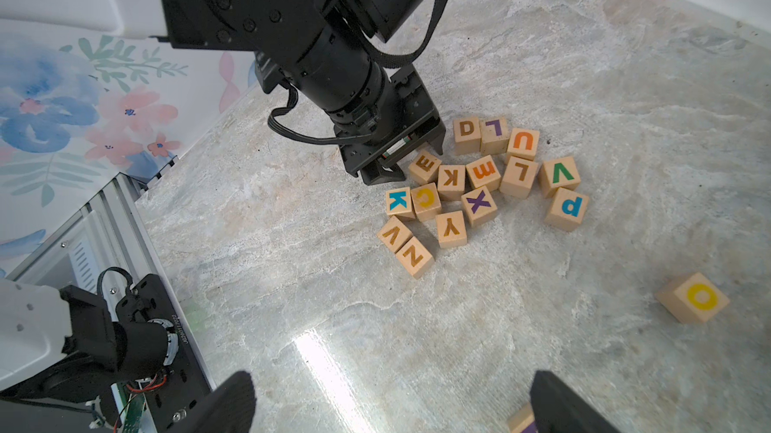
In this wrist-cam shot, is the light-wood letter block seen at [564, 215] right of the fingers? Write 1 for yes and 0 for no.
1
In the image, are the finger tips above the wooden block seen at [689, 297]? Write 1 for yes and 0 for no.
0
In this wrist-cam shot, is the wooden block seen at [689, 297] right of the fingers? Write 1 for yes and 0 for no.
1
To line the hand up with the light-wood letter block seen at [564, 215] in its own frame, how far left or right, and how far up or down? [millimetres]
right by 165 and down by 38
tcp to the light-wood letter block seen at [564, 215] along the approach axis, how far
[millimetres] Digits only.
201
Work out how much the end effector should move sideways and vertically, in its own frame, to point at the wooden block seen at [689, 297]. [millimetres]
right by 249 and down by 78
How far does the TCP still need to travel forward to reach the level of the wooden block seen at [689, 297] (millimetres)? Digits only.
135
